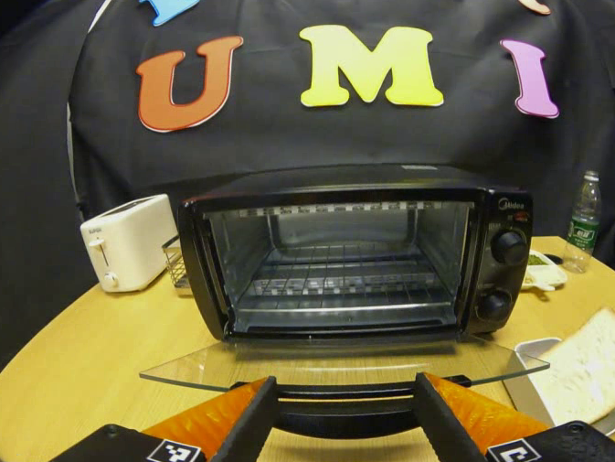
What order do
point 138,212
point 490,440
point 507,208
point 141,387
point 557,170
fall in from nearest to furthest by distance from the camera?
point 490,440
point 507,208
point 141,387
point 138,212
point 557,170

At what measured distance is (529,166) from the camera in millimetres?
547

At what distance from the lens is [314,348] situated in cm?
28.4

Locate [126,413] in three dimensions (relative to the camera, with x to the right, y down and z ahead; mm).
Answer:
(-193, 192, 192)

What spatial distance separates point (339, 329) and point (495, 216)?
0.616 feet

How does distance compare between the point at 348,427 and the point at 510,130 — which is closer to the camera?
the point at 348,427

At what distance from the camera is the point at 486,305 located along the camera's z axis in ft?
0.733

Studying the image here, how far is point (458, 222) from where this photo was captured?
9.29 inches

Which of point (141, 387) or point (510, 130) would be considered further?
point (510, 130)

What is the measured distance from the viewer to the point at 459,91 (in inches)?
21.03

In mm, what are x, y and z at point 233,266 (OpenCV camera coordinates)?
(-78, 41, 297)

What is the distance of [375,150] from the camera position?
1.916 feet

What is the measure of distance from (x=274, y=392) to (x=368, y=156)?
1.810 ft

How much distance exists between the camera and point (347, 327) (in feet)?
0.879

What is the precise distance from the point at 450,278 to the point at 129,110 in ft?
2.671

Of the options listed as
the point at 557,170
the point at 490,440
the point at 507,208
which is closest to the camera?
the point at 490,440

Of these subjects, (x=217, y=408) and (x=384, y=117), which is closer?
(x=217, y=408)

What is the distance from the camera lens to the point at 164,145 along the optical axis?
0.614 m

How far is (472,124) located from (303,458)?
0.720 meters

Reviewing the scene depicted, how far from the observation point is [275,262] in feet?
1.321

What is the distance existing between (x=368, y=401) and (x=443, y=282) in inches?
7.95

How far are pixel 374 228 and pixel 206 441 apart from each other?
396mm

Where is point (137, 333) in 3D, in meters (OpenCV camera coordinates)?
(-0.241, 0.147, 0.329)
